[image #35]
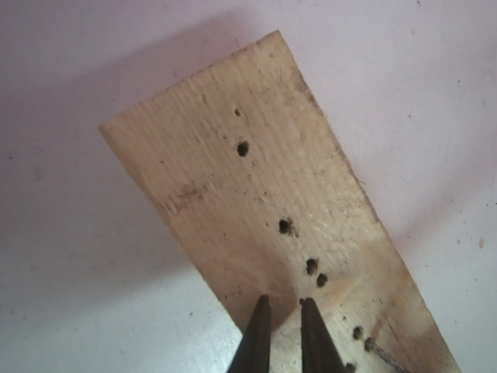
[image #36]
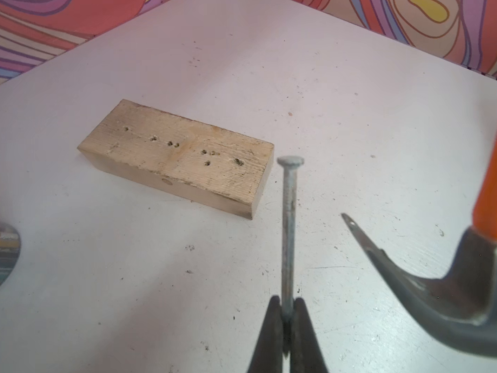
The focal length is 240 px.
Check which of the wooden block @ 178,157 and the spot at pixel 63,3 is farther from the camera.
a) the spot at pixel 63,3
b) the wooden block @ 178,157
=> a
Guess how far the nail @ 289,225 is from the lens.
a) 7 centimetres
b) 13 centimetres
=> a
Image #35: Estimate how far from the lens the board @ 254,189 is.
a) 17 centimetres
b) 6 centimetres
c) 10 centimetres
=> c
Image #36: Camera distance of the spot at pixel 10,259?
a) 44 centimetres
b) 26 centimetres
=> b
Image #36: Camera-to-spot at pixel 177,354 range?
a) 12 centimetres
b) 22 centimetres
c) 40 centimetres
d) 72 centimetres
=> b
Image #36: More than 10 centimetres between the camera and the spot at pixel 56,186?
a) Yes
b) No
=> a
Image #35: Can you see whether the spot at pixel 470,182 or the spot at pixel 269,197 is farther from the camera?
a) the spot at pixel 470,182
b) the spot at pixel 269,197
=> a
